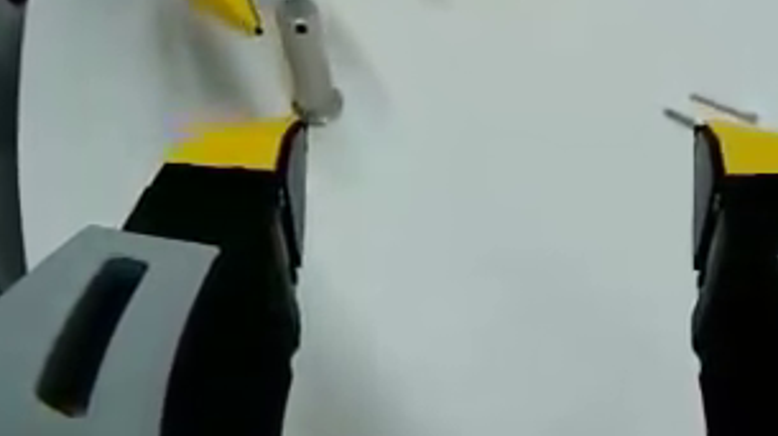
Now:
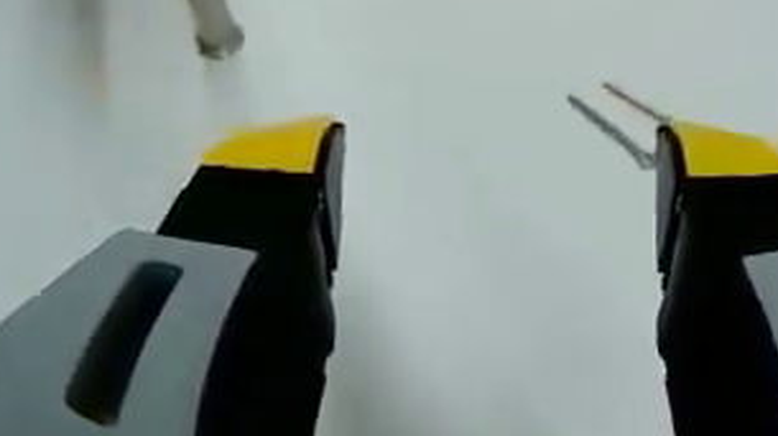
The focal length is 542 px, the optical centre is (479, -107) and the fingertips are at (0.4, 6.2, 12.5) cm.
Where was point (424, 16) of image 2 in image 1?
[512, 59]
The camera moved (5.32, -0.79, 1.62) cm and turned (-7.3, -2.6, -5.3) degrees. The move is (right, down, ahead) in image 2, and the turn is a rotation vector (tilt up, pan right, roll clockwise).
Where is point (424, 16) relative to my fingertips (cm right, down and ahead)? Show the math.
In image 1: (512, 59)
Lens distortion: small
With the camera's turn undone = (512, 59) rotated by (7.3, 2.6, 5.3) degrees = (523, -10)
Parallax in x = 523 - 424 = 99 px
Pixels from centre = 523 - 479 = 44 px
Depth = (focal length · move right - pixels from centre · move ahead) / parallax = (542 · 5.32 - 44 · 1.62) / 99 = (2883.44 - 71.28) / 99 = 2812.16 / 99 = 28.4 cm
Right of the camera ≈ -3.0 cm
Down from the camera ≈ 6.6 cm
Offset = (right, down, depth) - fingertips = (-3.0, 6.6, 28.4) - (0.4, 6.2, 12.5) = (-3.4, 0.4, 15.9) cm
Between the fingers? no
